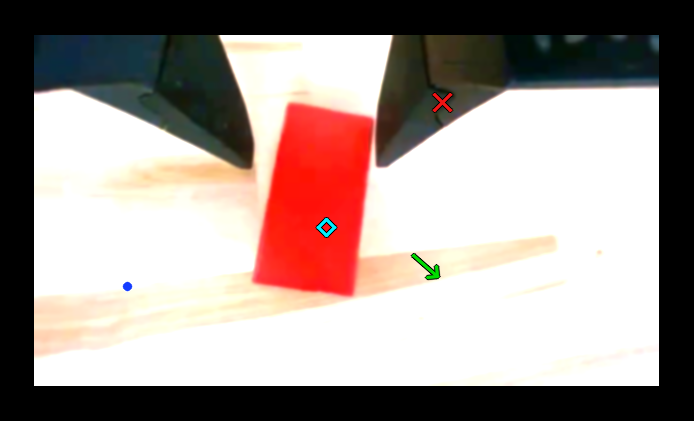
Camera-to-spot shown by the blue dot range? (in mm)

approximately 105 mm

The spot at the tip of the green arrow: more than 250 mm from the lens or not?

no

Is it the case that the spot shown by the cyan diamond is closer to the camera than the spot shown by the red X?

no

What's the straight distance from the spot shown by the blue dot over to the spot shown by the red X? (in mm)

approximately 111 mm

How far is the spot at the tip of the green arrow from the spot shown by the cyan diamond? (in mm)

approximately 49 mm

